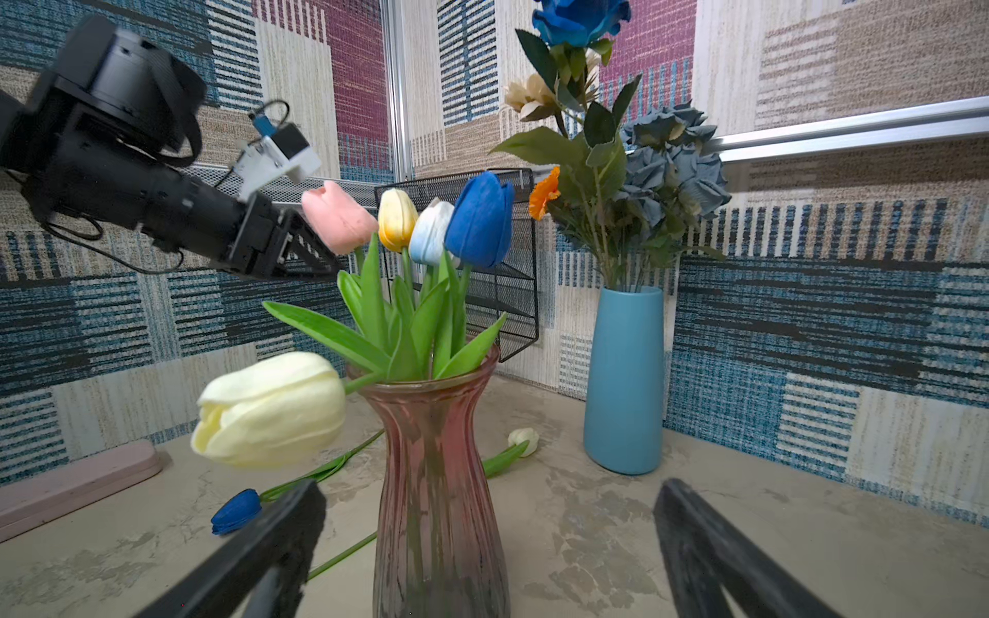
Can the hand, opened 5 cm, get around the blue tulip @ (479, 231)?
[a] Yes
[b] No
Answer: a
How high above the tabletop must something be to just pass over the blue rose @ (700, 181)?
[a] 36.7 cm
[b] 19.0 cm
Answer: a
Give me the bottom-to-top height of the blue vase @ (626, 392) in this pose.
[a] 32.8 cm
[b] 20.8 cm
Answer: b
